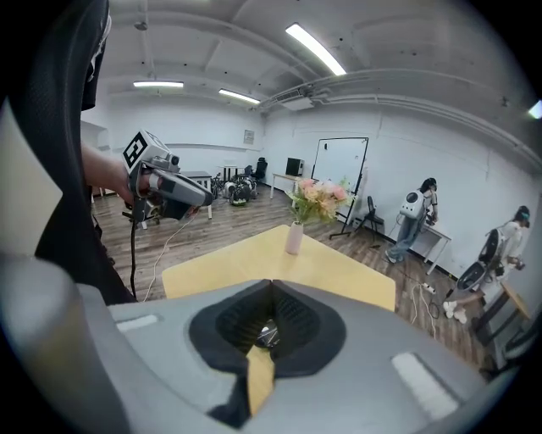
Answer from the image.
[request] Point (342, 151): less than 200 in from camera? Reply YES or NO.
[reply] YES.
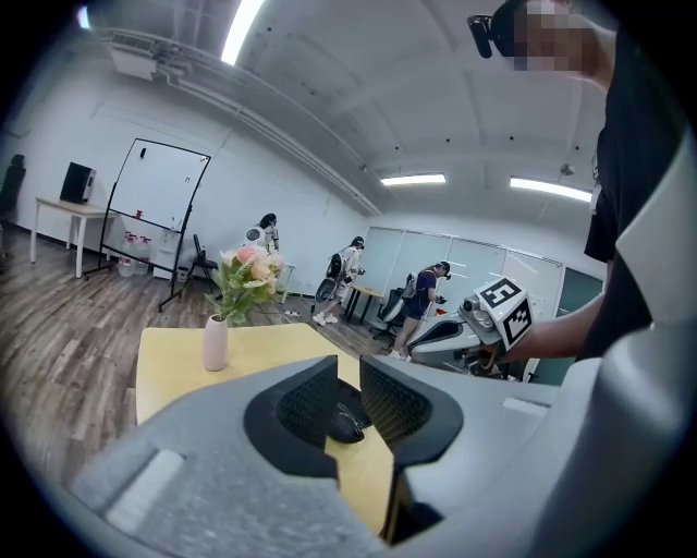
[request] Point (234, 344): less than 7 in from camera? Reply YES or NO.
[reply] NO.
